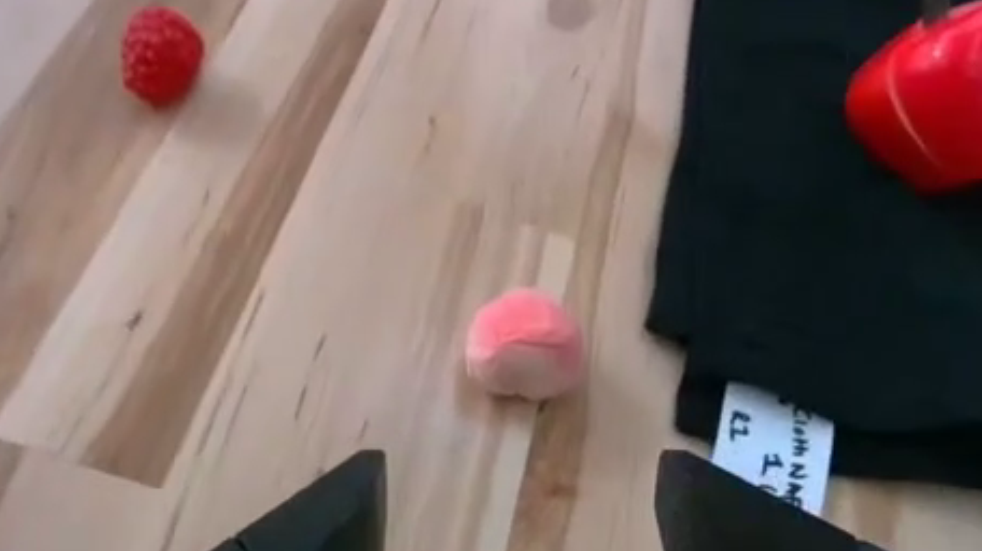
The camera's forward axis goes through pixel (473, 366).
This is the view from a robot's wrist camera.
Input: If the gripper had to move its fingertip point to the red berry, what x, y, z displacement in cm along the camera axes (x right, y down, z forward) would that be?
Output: (-10.1, -11.4, 9.5)
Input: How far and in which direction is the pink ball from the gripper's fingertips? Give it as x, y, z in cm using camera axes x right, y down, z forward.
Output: (0.3, -2.7, 6.8)
